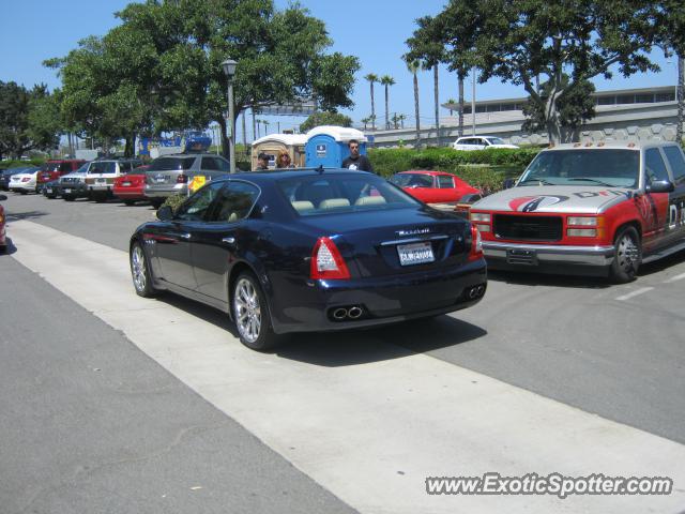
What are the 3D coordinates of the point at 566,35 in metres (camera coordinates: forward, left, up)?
(23.25, -7.13, 7.02)

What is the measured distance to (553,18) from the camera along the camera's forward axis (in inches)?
865

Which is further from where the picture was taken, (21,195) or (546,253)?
(21,195)

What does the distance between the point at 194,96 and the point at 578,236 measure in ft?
72.2

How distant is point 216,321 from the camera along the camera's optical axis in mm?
7504

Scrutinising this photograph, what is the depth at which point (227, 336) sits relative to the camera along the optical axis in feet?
22.5

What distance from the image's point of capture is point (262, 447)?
4.26 m

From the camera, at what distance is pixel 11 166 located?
64.8 meters

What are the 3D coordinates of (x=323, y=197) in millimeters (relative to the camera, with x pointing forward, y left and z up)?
(6445, 165, 523)

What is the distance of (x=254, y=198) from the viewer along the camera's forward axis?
651 cm

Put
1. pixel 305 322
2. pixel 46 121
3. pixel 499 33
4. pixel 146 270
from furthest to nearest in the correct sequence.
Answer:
pixel 46 121
pixel 499 33
pixel 146 270
pixel 305 322

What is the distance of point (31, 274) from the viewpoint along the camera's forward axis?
10.9 meters

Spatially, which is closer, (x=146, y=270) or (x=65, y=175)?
(x=146, y=270)

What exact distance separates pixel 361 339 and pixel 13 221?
17.6 m

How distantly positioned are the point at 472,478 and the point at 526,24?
21902 millimetres

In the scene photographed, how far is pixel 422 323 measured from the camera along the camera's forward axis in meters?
7.22

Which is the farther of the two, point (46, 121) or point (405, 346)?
point (46, 121)

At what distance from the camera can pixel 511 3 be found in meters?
23.7

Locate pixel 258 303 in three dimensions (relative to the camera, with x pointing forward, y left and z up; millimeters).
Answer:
(6082, 698, -387)

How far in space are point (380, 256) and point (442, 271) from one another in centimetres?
62

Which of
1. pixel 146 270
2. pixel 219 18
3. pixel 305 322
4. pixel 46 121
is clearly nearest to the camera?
pixel 305 322

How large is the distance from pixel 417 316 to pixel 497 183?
1766cm

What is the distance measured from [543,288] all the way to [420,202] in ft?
9.68
